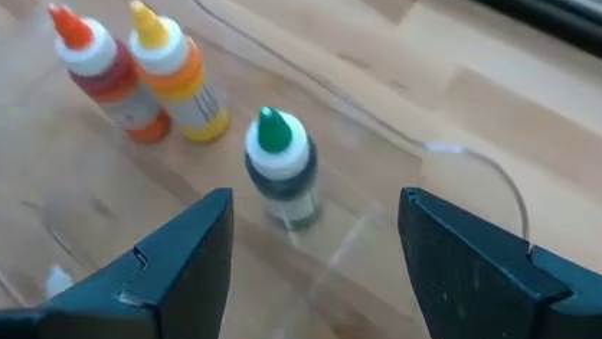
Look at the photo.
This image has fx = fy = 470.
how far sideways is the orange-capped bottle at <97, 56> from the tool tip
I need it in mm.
107 left
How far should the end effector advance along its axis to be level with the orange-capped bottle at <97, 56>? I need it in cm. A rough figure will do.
14
